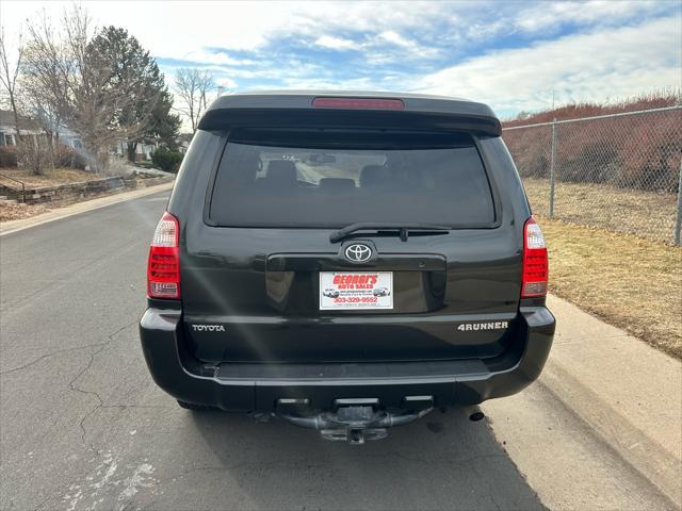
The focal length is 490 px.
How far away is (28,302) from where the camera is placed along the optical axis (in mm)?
5500

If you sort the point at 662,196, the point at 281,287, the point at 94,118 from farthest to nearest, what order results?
the point at 94,118 → the point at 662,196 → the point at 281,287

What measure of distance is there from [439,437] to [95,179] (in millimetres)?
23029

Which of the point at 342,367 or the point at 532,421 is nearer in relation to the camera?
the point at 342,367

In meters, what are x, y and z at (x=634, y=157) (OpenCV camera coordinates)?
(6.84, -2.30, 11.40)

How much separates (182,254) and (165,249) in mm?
96

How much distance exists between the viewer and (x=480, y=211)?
2.29 metres

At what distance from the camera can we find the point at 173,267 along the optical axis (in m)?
2.20

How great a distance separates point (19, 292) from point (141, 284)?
140 cm

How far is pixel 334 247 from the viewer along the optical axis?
7.03ft

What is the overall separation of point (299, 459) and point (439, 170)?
170cm

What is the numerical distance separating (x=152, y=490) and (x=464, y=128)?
7.60 feet

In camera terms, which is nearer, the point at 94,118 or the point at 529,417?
the point at 529,417

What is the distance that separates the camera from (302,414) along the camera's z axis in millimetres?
2293

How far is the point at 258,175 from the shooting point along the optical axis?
226 cm

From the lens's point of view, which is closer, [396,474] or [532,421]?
[396,474]

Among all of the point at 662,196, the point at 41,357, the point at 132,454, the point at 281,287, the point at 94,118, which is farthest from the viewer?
the point at 94,118

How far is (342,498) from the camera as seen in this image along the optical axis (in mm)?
2365

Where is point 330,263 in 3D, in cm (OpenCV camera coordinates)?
(-4, 3, 213)

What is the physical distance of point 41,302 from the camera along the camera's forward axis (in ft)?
18.0

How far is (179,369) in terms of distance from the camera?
2.21 m

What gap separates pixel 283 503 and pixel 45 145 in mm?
23677

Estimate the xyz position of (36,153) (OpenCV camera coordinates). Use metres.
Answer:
(-12.66, -4.24, 20.36)
